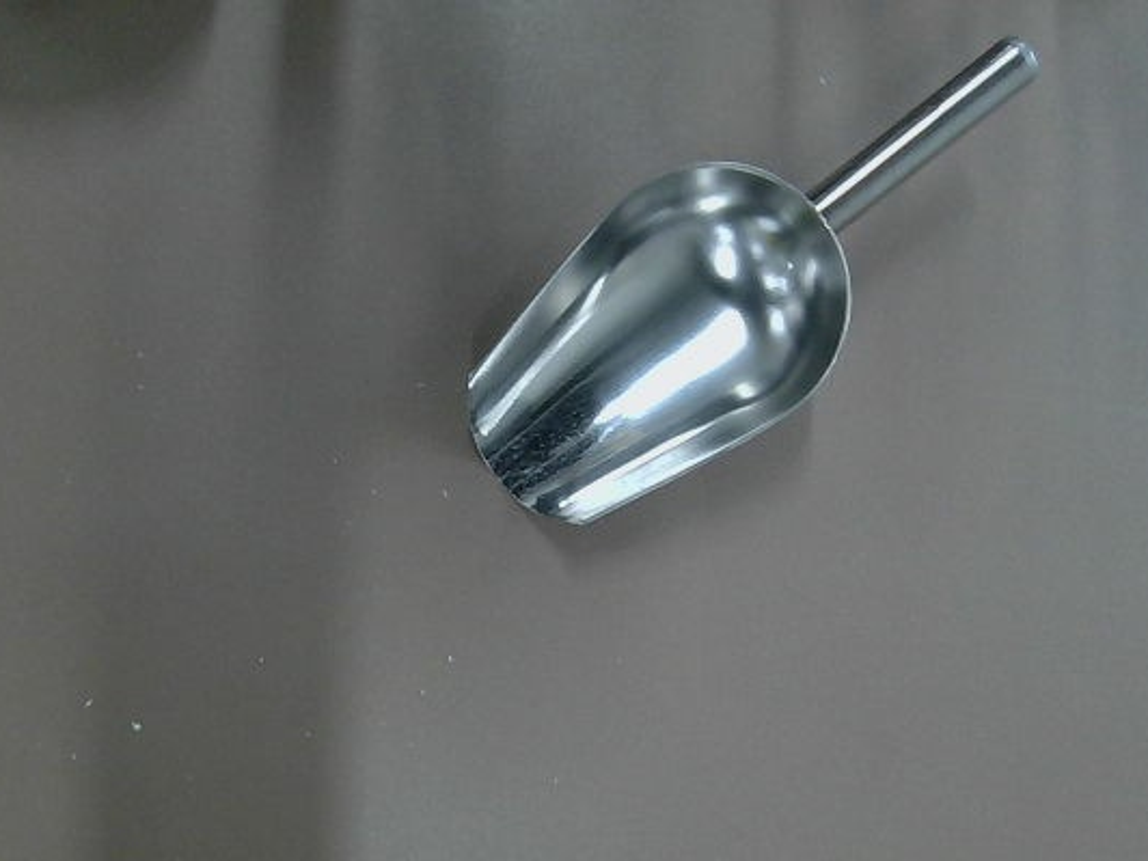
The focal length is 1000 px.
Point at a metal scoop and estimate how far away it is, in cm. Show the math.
Location: (691, 322)
Edges: (674, 174), (840, 340)
Size in the image = √((840 − 674)² + (340 − 174)²) = 235 px
Actual size ≈ 8.5 cm
Distance = focal length × actual size ÷ size in the image = 1000 × 8.5 ÷ 235 = 36.2 cm
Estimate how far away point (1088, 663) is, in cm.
40.0
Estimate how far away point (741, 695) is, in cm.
38.9
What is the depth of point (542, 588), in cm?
38.5
